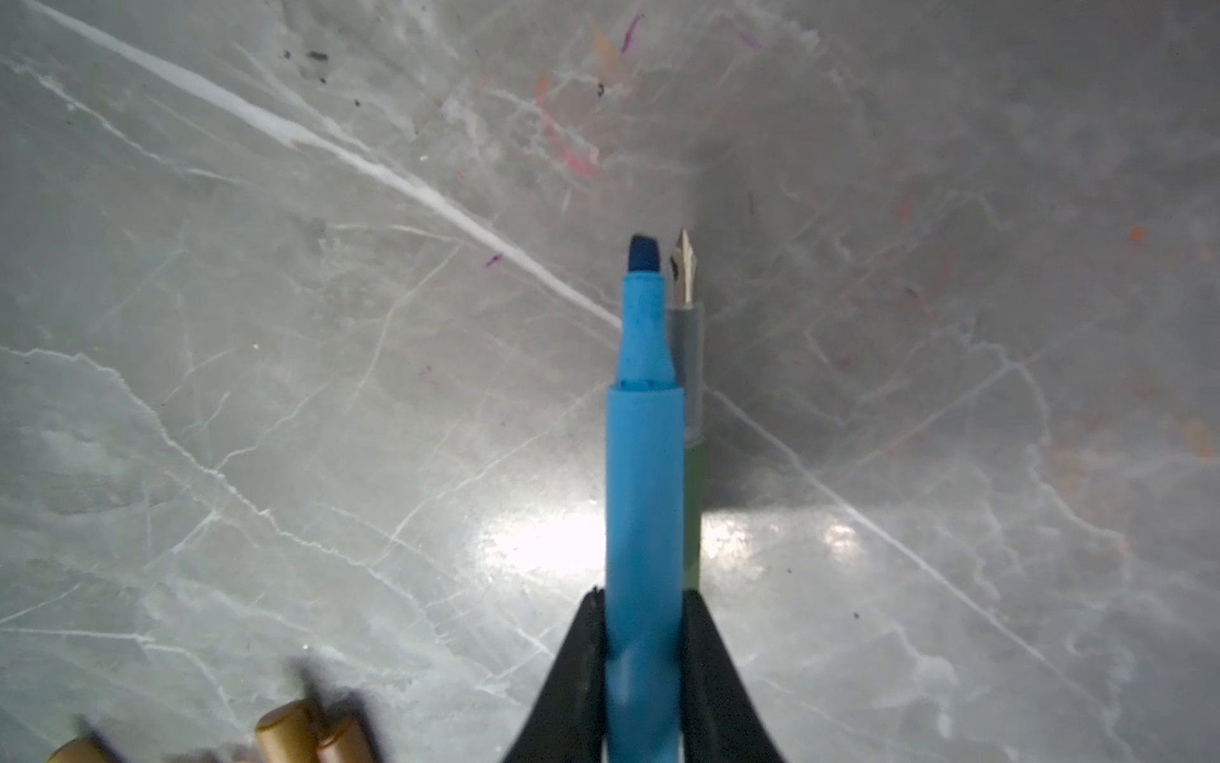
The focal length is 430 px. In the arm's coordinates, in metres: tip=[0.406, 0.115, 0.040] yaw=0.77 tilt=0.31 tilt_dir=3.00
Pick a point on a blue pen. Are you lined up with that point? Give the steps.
Blue pen: pixel (637, 533)
Going straight down, the gripper lands at: (633, 612)
Error right in the image ≈ 0.003 m
Error up in the image ≈ 0.026 m
Image right, in the arm's axes = (cos(yaw), sin(yaw)) = (cos(0.77), sin(0.77)) = (0.718, 0.696)
Image up, in the arm's axes = (-sin(yaw), cos(yaw)) = (-0.696, 0.718)
Move = error right * image right + error up * image up = 0.003 * (0.718, 0.696) + 0.026 * (-0.696, 0.718) = (-0.016, 0.021) m
Target = tip + move = (0.406, 0.115) + (-0.016, 0.021) = (0.390, 0.136) m
Distance to move = sqrt((-0.016)^2 + 0.021^2) = 0.026 m
Lined up (within 0.02 m)? 0.026 >= 0.02, so no
